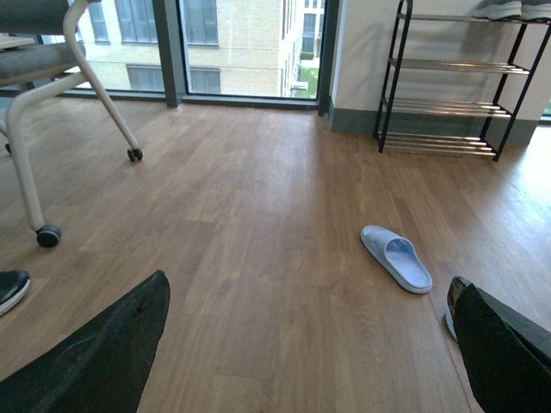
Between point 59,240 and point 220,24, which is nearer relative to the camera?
point 59,240

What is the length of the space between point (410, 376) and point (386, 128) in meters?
1.064

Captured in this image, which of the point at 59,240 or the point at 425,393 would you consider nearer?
the point at 425,393

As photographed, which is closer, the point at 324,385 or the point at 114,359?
the point at 114,359

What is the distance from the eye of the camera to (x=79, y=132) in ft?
5.631

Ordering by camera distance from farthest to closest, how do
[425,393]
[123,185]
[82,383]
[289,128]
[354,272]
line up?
[289,128], [123,185], [354,272], [425,393], [82,383]

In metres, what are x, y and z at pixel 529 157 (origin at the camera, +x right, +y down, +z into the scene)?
(1.090, -0.233, 1.454)

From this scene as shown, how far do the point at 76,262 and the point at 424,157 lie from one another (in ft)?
4.372

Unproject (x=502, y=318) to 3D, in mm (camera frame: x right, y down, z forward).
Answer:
(53, 25, 79)

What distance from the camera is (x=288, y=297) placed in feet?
2.520

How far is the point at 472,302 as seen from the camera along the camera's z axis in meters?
0.089

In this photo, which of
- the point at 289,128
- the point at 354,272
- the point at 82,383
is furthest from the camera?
the point at 289,128

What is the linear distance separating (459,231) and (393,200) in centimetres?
22.9

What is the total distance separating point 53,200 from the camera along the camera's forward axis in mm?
1129

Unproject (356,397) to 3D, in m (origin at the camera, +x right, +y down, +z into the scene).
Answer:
(0.138, 0.315, 0.575)

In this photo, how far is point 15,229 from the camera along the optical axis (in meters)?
0.991

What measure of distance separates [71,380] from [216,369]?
617 millimetres

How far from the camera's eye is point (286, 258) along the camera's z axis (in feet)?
2.878

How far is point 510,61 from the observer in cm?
141.0

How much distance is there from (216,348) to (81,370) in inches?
25.09

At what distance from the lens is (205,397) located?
22.73 inches

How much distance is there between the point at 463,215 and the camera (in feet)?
3.462

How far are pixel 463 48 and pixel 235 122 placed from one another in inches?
43.49
